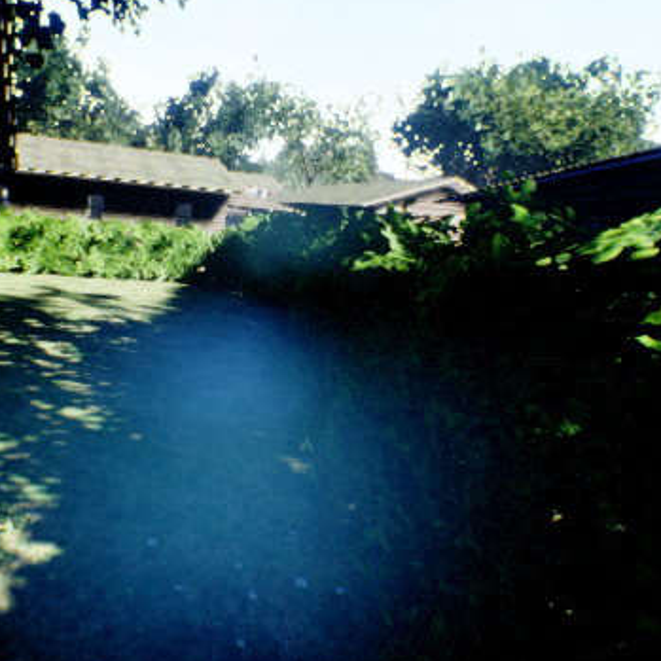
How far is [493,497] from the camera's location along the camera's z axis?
2733 mm

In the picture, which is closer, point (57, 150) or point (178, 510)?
point (178, 510)

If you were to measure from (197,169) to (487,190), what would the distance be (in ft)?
116

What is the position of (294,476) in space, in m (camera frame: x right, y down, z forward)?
(-0.46, 1.68, 7.17)

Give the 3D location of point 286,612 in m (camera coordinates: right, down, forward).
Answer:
(-0.36, 2.11, 4.70)

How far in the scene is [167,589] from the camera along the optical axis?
15.5 ft

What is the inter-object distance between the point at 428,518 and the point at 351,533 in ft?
8.95

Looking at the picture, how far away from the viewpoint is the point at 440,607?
3.85m

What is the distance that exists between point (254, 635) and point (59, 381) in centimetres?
654

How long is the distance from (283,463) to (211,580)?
2636mm

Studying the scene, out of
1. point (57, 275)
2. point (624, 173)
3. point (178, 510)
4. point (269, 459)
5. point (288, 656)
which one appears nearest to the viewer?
point (288, 656)

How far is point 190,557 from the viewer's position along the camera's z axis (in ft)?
17.0

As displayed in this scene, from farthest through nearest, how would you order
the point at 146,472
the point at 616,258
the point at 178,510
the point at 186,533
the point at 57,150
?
1. the point at 57,150
2. the point at 146,472
3. the point at 178,510
4. the point at 186,533
5. the point at 616,258

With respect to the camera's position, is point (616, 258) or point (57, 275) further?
point (57, 275)

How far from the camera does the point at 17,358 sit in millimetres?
10486

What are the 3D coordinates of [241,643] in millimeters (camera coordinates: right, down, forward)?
(-628, 2098, 4186)

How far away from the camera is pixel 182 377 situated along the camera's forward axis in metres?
10.7

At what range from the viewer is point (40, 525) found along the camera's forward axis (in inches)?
208

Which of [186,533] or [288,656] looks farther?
[186,533]

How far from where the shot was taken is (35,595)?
4.38m

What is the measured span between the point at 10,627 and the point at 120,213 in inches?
1246

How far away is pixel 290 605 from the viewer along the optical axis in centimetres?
480

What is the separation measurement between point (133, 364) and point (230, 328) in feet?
16.4
